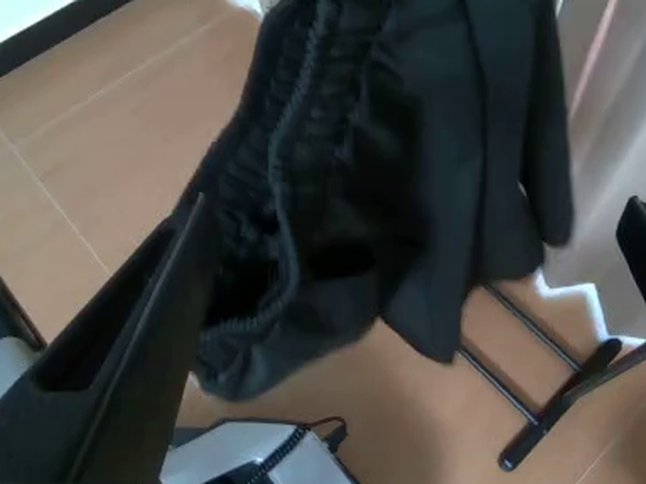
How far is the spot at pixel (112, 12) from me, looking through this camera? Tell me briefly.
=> From the viewpoint of this photo, the spot at pixel (112, 12) is 193.0 cm away.
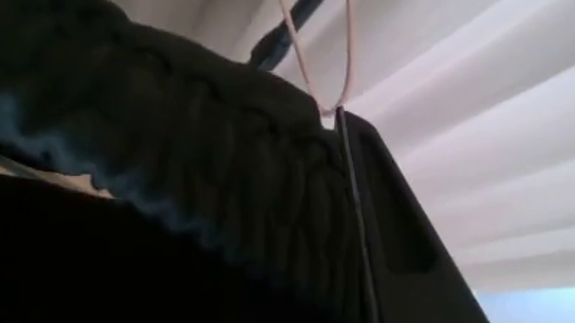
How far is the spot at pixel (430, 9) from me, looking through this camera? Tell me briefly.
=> From the viewpoint of this photo, the spot at pixel (430, 9) is 65.2 cm away.
